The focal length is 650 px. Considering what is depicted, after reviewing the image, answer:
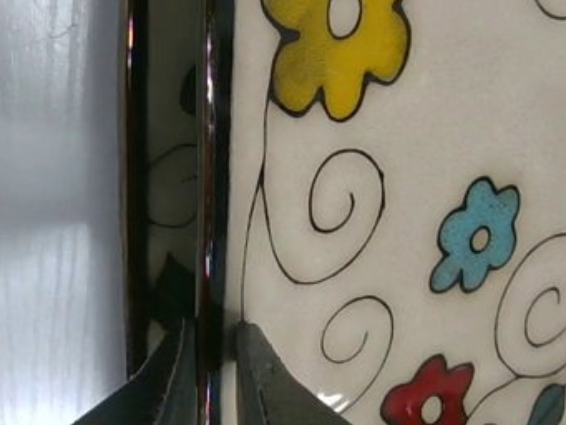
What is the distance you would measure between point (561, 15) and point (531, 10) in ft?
0.039

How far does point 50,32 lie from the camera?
6.09 inches

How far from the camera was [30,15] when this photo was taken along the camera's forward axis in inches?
5.97

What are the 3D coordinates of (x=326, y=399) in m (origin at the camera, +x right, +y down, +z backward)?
(0.012, 0.051, -0.175)

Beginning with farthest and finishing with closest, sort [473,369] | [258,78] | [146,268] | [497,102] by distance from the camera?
1. [473,369]
2. [497,102]
3. [146,268]
4. [258,78]

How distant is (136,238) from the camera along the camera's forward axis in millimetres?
155

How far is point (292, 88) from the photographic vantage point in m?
0.139

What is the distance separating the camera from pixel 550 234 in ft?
0.688

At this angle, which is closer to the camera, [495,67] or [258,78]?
[258,78]

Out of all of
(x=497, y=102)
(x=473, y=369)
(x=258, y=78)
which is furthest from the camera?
(x=473, y=369)

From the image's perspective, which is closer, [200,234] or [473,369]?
[200,234]

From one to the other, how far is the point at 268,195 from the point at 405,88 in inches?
1.73

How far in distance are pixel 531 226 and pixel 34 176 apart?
0.475 feet

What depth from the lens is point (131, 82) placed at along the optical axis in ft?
0.478

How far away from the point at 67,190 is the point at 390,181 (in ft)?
0.273

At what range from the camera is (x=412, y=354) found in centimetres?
19.0

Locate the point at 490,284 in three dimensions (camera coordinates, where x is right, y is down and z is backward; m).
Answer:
(0.062, 0.022, -0.201)

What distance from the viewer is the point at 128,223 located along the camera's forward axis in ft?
0.507

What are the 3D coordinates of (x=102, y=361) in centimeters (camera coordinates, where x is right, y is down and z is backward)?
(-5.4, 4.5, -18.9)

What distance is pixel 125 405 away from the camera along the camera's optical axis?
0.090 meters

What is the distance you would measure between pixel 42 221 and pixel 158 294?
0.127 ft

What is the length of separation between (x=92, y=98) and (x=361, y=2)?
6.9 centimetres

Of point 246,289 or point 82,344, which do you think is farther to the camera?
point 82,344
